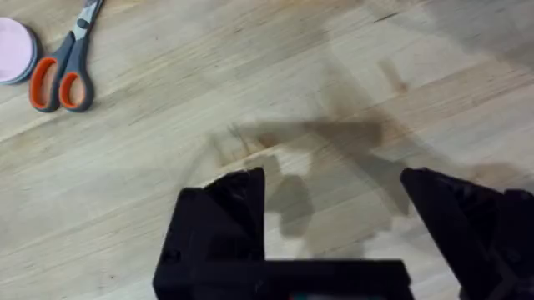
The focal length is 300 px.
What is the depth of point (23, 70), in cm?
37.4
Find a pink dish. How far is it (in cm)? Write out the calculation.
Position in the image: (15, 52)
Edges: (21, 23), (21, 81)
Size in pixels = 81 - 23 = 58 px
Physical size ~ 7.0 cm
Depth = focal length * physical size / size in pixels = 300 * 7.0 / 58 = 36.2 cm
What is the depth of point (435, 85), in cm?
35.1
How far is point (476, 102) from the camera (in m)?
0.347
